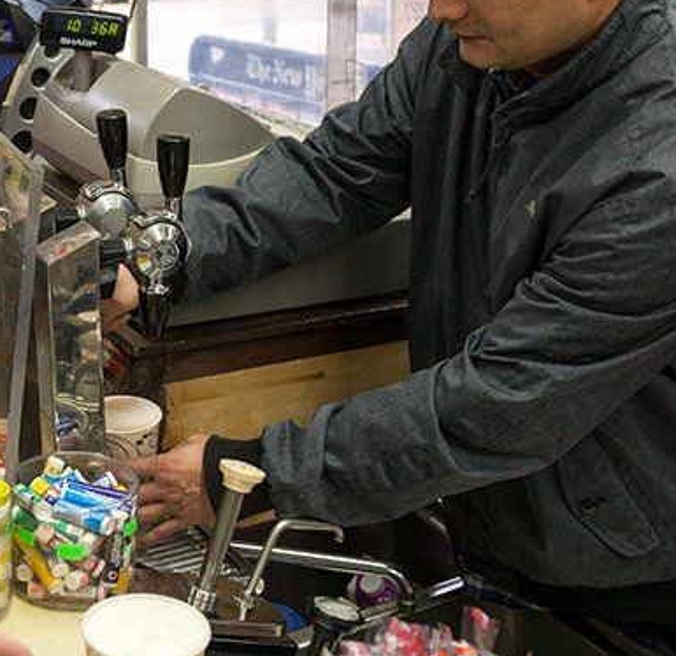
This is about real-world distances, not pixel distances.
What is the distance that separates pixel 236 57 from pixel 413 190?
2.86 metres

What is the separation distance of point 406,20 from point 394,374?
8.17 ft

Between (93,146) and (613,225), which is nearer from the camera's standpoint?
(613,225)

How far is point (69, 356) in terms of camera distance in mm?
1926

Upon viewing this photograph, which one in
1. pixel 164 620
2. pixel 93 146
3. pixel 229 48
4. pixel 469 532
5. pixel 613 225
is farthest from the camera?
pixel 229 48

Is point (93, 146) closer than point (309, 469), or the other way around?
point (309, 469)

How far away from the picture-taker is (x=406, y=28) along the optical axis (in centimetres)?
489

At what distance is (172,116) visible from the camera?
2.73m

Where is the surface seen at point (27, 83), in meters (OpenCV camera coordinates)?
(-0.69, -0.54, 3.13)

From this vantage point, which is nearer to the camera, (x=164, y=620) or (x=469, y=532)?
(x=164, y=620)

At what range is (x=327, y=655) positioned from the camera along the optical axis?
3.70ft

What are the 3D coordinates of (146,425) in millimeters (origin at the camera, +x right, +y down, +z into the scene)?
(-275, 139, 2078)

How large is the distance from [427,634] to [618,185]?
0.83 metres

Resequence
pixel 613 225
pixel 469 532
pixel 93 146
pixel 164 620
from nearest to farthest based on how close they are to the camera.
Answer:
1. pixel 164 620
2. pixel 613 225
3. pixel 469 532
4. pixel 93 146

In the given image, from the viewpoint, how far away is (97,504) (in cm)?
177

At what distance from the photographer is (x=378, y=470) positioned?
1.84 m

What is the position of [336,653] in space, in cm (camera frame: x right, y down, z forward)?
(0, 28, 127)

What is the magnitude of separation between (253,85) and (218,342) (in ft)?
9.04

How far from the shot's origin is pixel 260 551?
190 cm

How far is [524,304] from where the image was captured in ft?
6.01

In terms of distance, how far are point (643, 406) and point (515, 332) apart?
0.91ft

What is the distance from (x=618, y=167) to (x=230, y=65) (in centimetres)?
332

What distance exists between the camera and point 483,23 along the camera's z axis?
6.13 ft
